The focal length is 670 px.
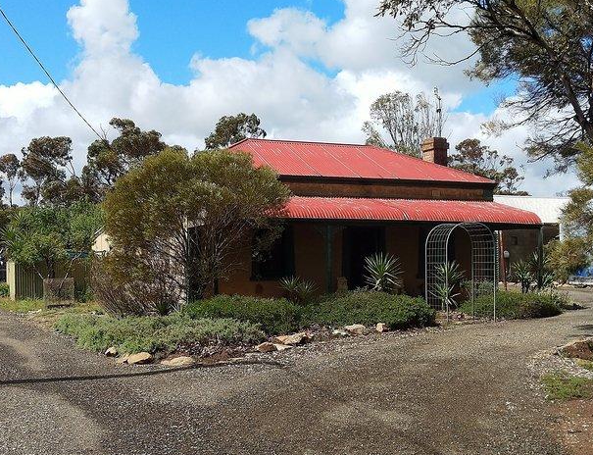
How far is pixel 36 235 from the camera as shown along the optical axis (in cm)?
2439

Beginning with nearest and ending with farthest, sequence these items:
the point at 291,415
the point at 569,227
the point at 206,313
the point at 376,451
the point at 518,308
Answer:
the point at 376,451 < the point at 291,415 < the point at 569,227 < the point at 206,313 < the point at 518,308

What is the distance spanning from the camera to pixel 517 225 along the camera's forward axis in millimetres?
18350

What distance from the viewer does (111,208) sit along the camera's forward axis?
13917mm

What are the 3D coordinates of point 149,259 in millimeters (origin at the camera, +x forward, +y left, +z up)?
(14208, 3092, -669)

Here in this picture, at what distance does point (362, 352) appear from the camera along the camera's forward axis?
11016mm

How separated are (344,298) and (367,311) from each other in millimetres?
898

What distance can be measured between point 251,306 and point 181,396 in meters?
4.45

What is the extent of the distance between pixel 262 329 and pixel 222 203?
8.86 feet

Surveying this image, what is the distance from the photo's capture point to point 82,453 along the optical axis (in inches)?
240

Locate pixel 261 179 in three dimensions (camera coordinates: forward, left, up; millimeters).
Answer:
(14039, 735, 991)

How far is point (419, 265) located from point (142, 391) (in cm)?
1125

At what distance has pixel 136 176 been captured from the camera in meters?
13.6

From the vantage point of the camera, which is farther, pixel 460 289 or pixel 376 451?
pixel 460 289

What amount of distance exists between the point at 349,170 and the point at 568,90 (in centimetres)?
850

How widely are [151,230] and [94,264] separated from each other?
2528 millimetres

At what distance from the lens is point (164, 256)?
14267 millimetres

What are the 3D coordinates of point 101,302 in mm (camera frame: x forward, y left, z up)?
(15182, 4378, -1682)

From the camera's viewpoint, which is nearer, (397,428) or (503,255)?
(397,428)

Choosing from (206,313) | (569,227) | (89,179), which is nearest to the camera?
(569,227)

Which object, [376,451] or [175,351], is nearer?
[376,451]

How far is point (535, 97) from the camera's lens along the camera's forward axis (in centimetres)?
1493

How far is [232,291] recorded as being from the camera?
16358 millimetres
